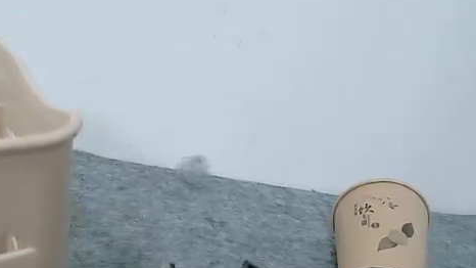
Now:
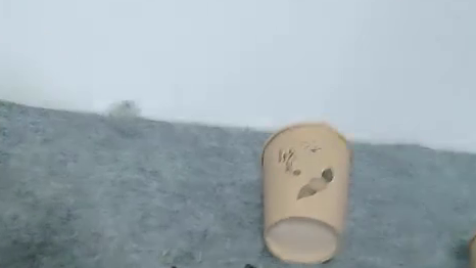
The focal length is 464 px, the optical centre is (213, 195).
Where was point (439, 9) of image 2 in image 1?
out of view
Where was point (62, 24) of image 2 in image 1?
[142, 86]
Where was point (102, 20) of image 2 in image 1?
[179, 85]
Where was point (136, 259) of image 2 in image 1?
out of view
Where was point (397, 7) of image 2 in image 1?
[463, 81]
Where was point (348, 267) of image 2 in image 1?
out of view
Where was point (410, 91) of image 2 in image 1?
out of view
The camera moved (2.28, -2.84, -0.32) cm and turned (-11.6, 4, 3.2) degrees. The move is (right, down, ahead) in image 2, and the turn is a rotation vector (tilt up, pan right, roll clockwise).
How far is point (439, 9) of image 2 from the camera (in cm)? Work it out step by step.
Same point in image 1: out of view, so can't triangulate
Estimated depth ≈ 34.6 cm
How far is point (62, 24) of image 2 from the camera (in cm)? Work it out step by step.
Same point in image 1: (142, 86)
Lens distortion: small
Corrected for the turn = (142, 86) rotated by (11.6, -4, -3.2) degrees = (93, -16)
Shift in y = -16 - 24 = -40 px
Pixels from centre = -16 - 195 = -211 px
Depth = (focal length · move down - pixels from centre · move ahead) / shift = (464 · (-2.84) - (-211) · (-0.32)) / (-40) = (-1317.76 - 67.52) / (-40) = -1385.28 / (-40) = 34.6 cm
